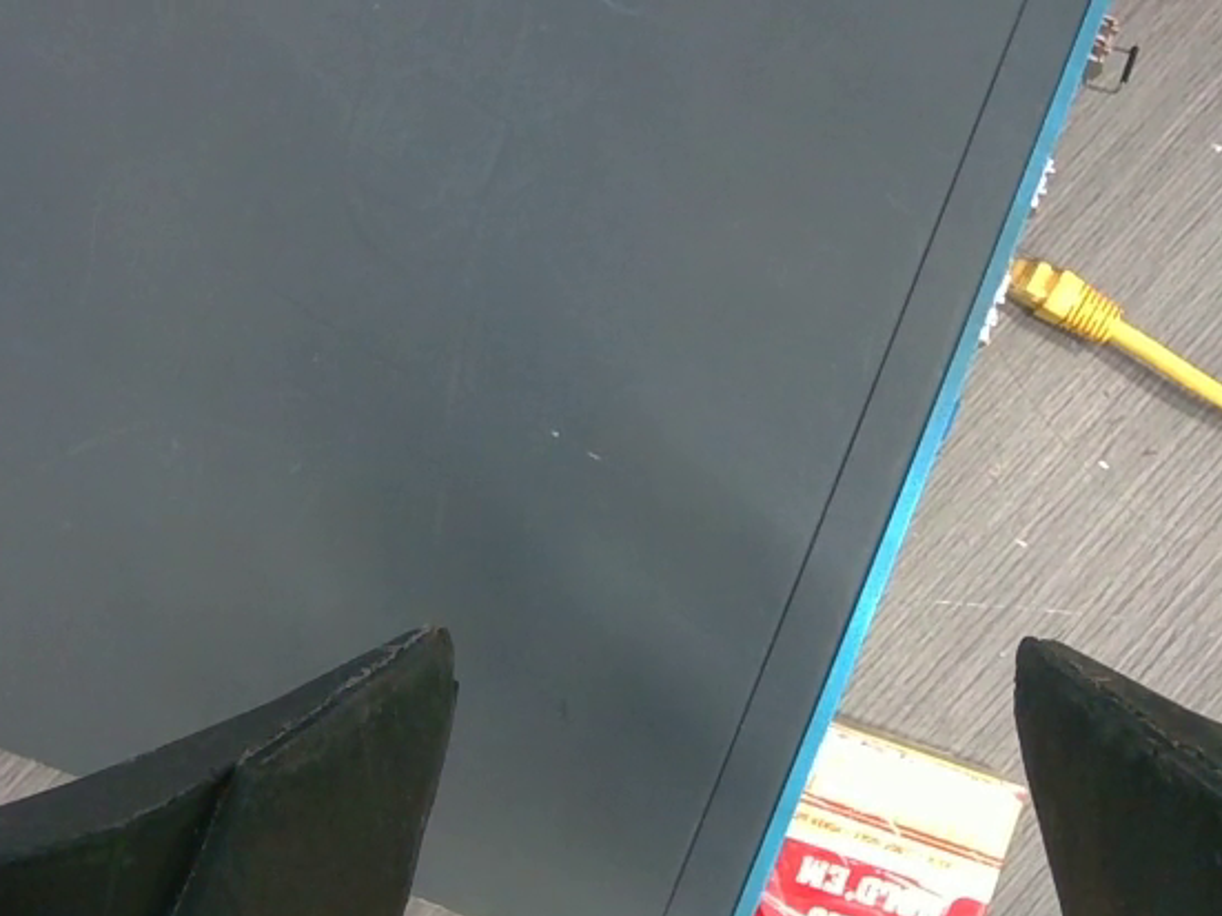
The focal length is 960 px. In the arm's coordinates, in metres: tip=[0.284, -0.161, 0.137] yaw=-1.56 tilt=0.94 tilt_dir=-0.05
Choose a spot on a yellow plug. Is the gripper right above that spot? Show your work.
Yellow plug: pixel (1050, 289)
Going straight down, the gripper lands at: (707, 635)
Gap right in the image ≈ 0.098 m
Gap up in the image ≈ 0.096 m
Image right, in the arm's axes = (cos(yaw), sin(yaw)) = (cos(-1.56), sin(-1.56)) = (0.011, -1.000)
Image up, in the arm's axes = (-sin(yaw), cos(yaw)) = (1.000, 0.011)
Move = gap right · image right + gap up · image up = 0.098 · (0.011, -1.000) + 0.096 · (1.000, 0.011) = (0.097, -0.097) m
Goal = tip + move = (0.284, -0.161) + (0.097, -0.097) = (0.381, -0.258) m
Distance to move = √(0.097² + (-0.097)²) = 0.137 m
Lined up (within 0.02 m)? 0.137 ≥ 0.02, so no
